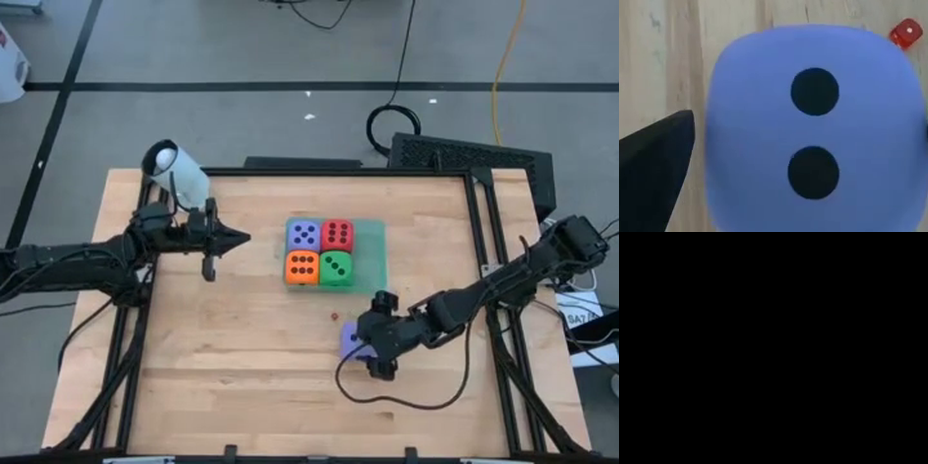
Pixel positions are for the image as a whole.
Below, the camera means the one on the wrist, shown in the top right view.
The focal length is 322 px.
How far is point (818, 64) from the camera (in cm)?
10.4
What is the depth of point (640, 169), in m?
0.07
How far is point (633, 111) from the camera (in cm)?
18.6
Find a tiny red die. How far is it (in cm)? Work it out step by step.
Position in the image: (906, 32)
Edge pixels: (897, 25), (914, 42)
Size in pixels = √((914 − 897)² + (42 − 25)²) = 24 px
Physical size ≈ 1.4 cm
Depth = focal length × physical size / size in pixels = 322 × 1.4 / 24 = 18.8 cm
